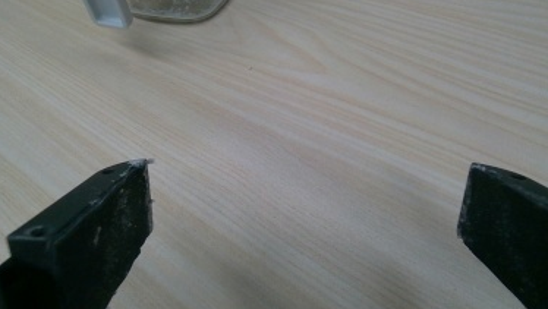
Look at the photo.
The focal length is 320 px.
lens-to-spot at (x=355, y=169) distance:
14.1 centimeters
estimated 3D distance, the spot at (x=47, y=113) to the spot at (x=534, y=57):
26.7 centimeters
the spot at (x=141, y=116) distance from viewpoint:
16.2 centimeters
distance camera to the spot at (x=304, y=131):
15.4 centimeters
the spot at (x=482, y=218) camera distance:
8.1 centimeters
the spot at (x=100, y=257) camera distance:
6.8 centimeters
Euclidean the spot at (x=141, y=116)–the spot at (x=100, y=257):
10.7 centimeters
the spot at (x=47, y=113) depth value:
16.5 centimeters
